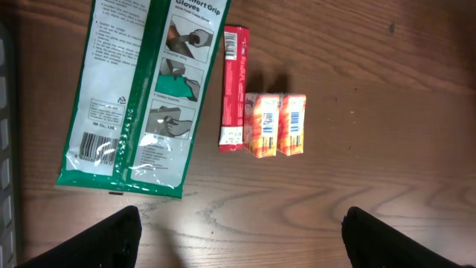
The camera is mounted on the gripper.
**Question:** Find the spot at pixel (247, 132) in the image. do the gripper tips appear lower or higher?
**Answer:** Lower

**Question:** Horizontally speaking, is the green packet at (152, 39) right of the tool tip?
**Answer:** No

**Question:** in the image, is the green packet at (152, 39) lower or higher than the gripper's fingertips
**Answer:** Higher

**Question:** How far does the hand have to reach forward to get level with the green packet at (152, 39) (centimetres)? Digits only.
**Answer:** 20.8

